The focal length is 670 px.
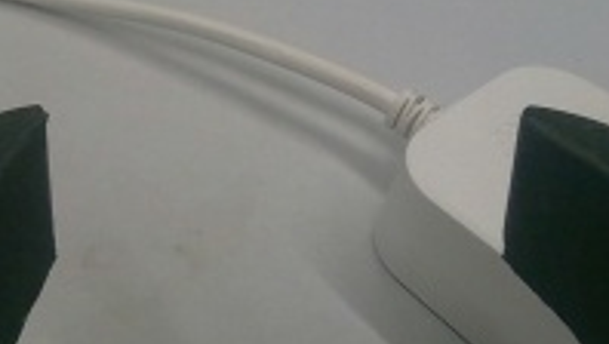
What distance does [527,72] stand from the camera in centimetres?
18.5

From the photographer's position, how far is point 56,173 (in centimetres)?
17.6

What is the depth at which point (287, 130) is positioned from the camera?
20.1 centimetres

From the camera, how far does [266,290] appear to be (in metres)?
0.164

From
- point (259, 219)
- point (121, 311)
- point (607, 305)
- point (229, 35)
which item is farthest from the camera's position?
point (229, 35)

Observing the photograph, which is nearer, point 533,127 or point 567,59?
point 533,127

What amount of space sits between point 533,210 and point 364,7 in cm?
16.9

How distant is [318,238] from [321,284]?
14 millimetres

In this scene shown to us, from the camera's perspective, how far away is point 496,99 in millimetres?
175

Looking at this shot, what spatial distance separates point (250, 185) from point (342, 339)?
0.048 metres

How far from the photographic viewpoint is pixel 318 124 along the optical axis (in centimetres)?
20.5

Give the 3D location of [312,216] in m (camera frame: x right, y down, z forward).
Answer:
(0.001, 0.011, 0.180)

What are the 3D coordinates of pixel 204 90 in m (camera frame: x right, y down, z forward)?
(-0.031, -0.026, 0.207)

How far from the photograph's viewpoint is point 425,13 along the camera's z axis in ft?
0.834

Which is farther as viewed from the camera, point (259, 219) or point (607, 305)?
point (259, 219)

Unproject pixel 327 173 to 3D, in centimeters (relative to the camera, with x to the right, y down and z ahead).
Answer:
(0.6, 0.0, 19.2)

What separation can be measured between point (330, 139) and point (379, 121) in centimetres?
1.9

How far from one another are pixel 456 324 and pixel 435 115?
0.053 meters

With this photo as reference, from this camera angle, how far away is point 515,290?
0.144m

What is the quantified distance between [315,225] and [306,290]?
2.0 centimetres

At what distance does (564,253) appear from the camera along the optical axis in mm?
92

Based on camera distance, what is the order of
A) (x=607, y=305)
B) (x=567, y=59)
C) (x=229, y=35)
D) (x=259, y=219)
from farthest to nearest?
1. (x=567, y=59)
2. (x=229, y=35)
3. (x=259, y=219)
4. (x=607, y=305)
